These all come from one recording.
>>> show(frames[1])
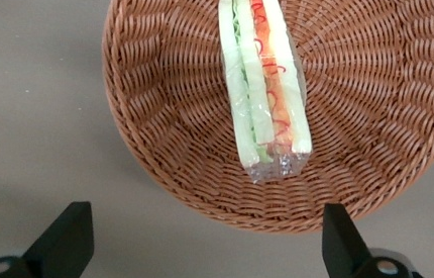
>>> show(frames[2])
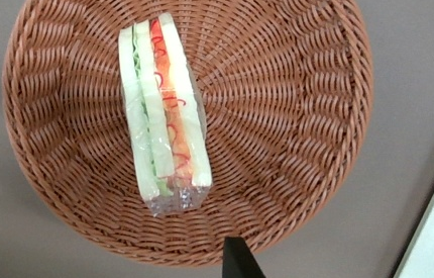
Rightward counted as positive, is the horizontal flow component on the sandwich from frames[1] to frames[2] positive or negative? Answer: negative
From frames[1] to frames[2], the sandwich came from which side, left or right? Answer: right
